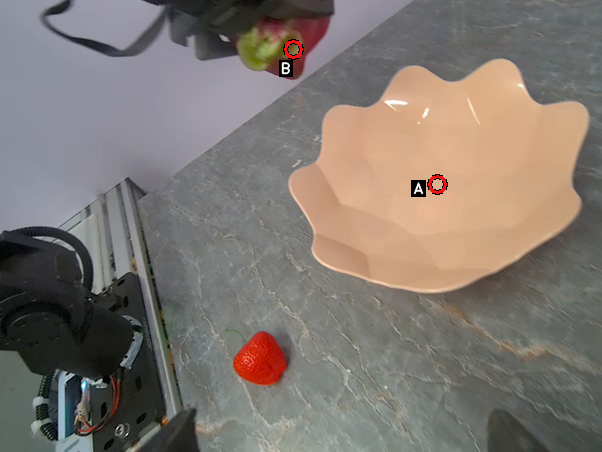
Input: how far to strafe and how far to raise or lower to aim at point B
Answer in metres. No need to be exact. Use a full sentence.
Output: Lining up the fingers on point B means moving them 0.03 m to the left and 0.09 m up.
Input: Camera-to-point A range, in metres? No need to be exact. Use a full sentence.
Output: Seen from the camera, point A lies at a depth of 0.35 m.
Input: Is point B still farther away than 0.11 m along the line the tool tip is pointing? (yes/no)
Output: yes
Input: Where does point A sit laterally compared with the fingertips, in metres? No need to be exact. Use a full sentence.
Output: I need to move sideways to line up with point A, and the move is 0.11 m to the right.
